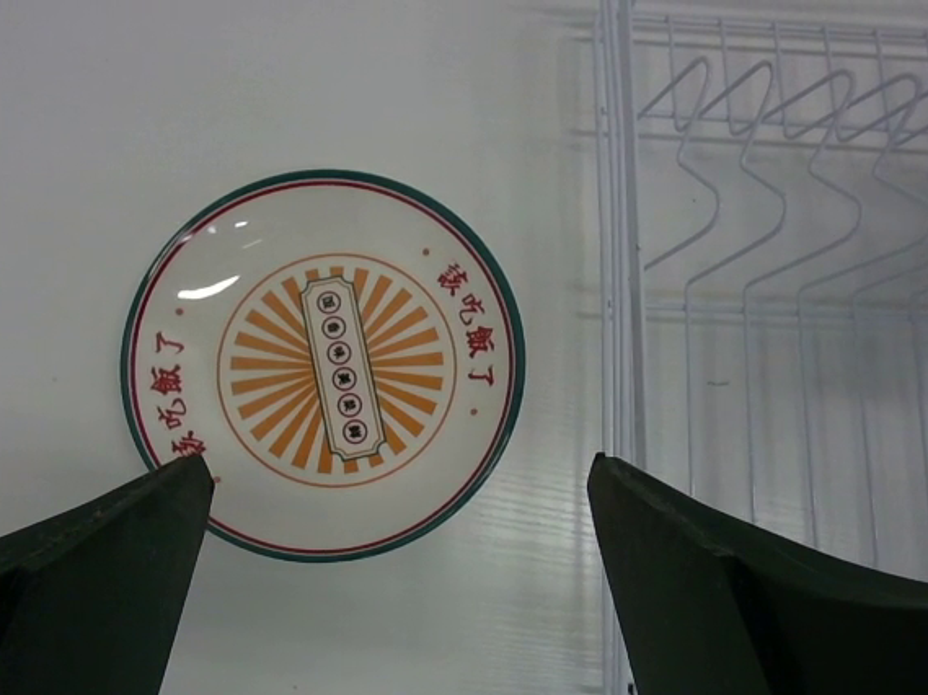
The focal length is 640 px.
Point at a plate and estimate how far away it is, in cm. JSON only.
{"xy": [325, 362], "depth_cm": 33.5}
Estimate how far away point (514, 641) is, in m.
0.317
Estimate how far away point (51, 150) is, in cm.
36.1
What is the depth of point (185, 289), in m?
0.332
